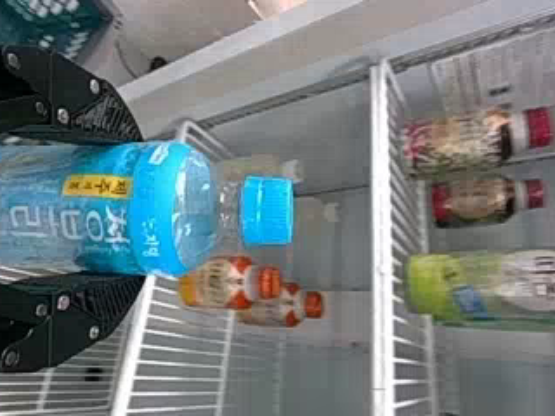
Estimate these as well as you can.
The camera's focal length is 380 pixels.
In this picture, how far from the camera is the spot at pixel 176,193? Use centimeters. It's 15.4 centimetres away.
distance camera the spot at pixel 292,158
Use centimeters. Maybe 63.0 centimetres.
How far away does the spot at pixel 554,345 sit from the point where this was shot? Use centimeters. Somewhere near 49.3 centimetres.
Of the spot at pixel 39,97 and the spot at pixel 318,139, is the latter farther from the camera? yes
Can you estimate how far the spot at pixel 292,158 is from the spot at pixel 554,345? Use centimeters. I get 44.2 centimetres.
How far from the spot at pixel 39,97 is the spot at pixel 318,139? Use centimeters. I get 47.5 centimetres.
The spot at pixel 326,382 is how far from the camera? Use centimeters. Looks like 63.1 centimetres.
